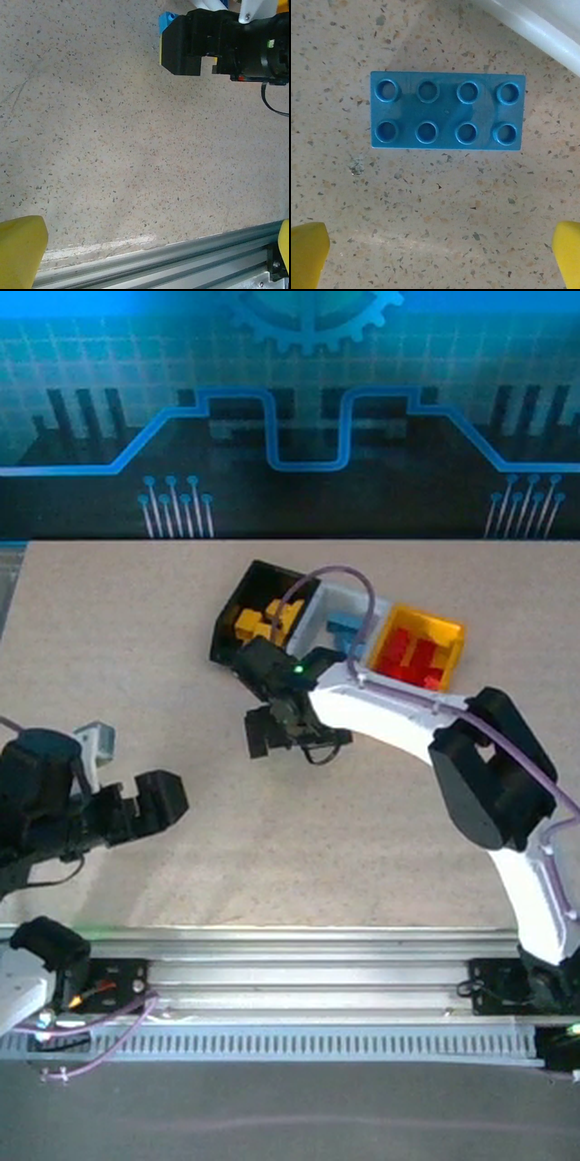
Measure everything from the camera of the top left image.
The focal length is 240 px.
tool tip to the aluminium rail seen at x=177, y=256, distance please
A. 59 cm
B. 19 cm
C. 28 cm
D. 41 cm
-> C. 28 cm
